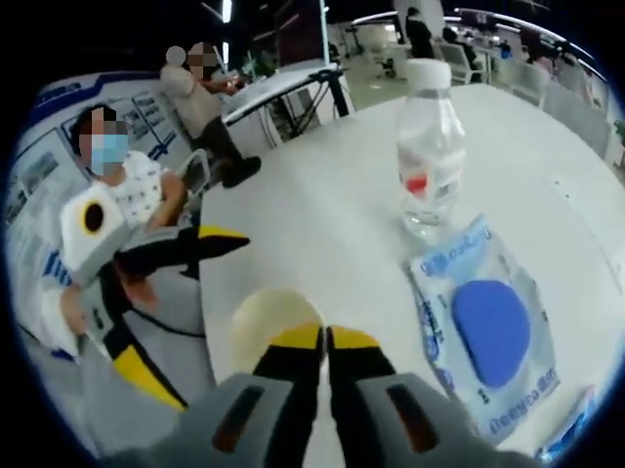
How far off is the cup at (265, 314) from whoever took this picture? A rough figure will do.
0.13 m
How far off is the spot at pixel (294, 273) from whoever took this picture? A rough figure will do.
0.24 m
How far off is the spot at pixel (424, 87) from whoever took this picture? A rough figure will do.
0.10 m
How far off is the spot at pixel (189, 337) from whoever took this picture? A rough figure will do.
0.21 m
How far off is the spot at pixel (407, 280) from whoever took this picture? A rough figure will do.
0.19 m
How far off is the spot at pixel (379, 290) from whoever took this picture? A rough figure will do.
0.19 m
